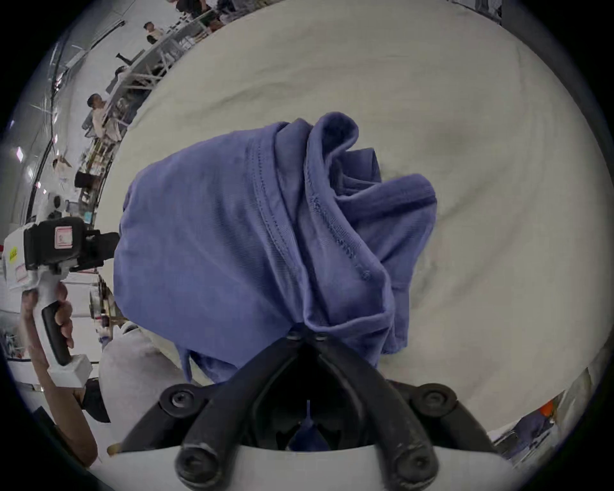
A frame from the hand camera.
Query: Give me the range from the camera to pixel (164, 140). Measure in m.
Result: 0.201
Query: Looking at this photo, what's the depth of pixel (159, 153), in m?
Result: 0.199
